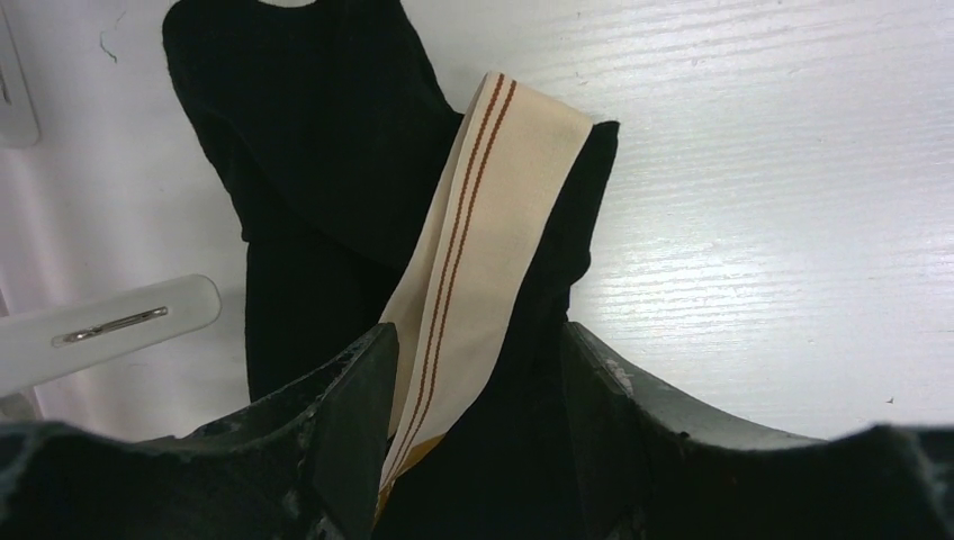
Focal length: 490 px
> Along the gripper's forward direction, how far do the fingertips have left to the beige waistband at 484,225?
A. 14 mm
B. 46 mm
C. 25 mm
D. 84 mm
C
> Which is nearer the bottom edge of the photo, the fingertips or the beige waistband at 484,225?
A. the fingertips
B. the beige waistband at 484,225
A
